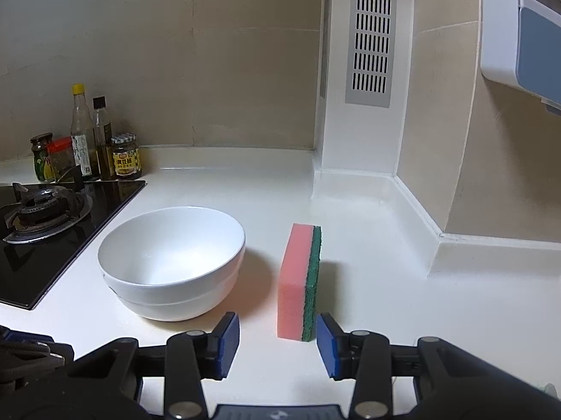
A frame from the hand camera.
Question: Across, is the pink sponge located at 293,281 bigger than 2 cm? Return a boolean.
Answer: true

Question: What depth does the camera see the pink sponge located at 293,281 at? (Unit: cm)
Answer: 26.7 cm

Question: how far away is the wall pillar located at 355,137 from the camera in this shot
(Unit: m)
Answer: 0.541 m

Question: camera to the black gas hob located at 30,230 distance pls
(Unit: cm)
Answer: 42.6 cm

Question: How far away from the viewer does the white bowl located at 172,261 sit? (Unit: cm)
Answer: 38.4 cm

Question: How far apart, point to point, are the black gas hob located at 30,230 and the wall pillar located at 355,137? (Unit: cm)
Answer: 59.9 cm

